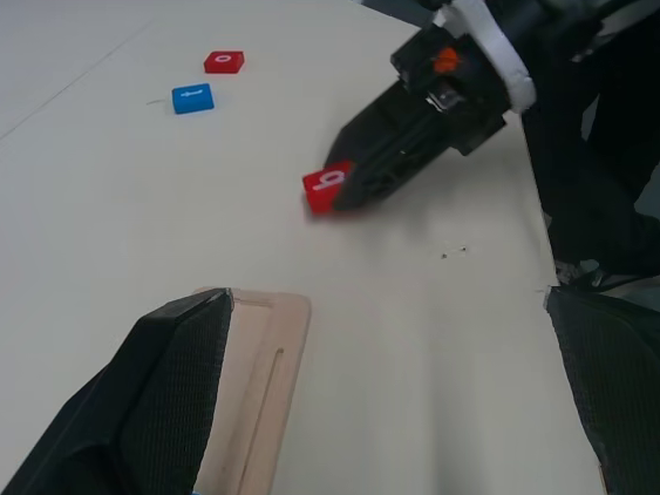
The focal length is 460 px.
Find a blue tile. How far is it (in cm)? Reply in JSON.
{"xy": [192, 97], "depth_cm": 37.9}
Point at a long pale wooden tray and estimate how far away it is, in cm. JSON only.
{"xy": [267, 323], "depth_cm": 22.8}
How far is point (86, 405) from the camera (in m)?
0.061
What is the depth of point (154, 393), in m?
0.065
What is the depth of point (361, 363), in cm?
21.7
